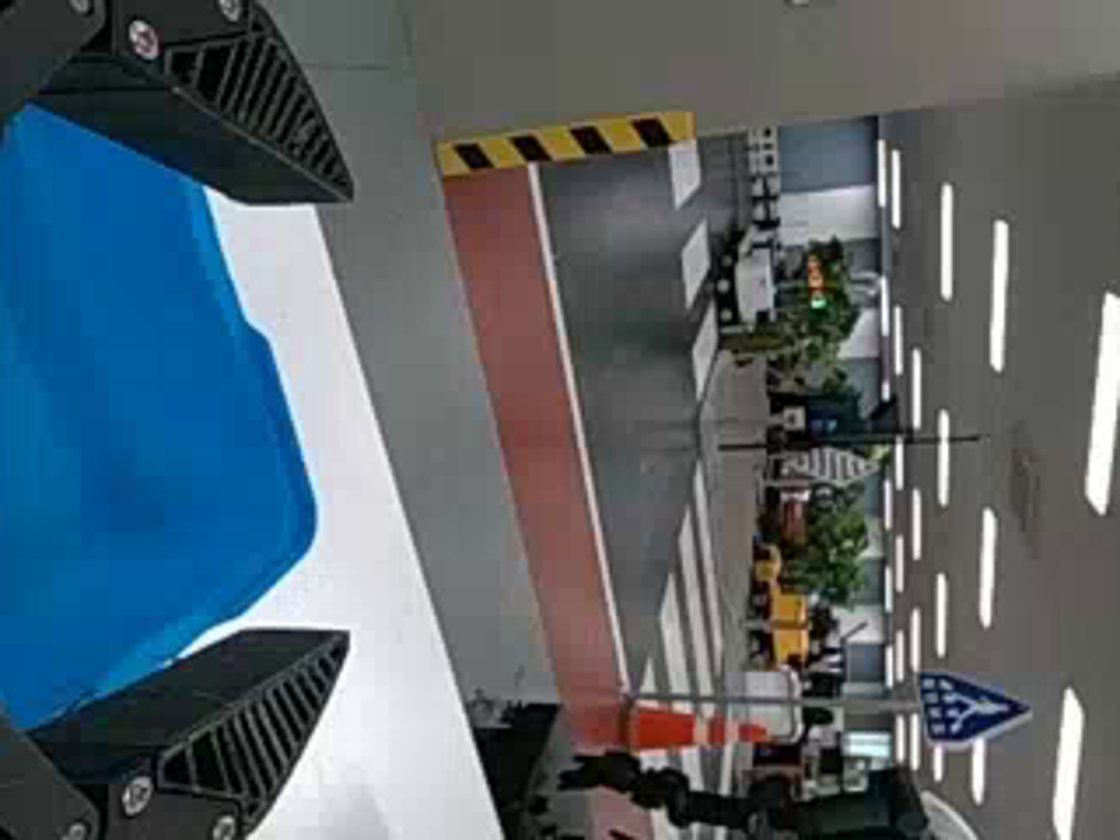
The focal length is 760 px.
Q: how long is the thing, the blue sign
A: 0.5m.
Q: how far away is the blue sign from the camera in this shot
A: 3.5m.
